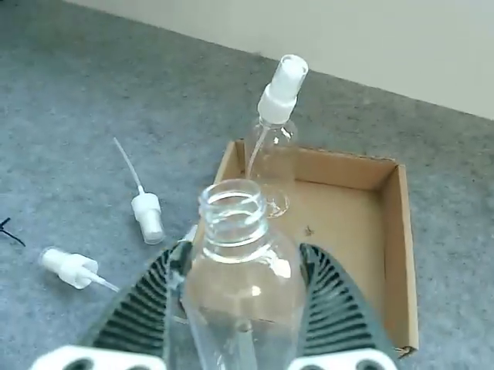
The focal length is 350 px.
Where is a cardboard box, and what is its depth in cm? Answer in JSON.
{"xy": [349, 210], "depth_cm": 31.8}
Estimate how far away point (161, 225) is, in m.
0.299
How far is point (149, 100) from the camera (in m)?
0.418
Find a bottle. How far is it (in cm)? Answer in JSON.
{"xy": [272, 138], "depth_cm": 25.1}
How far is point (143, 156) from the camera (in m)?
0.360
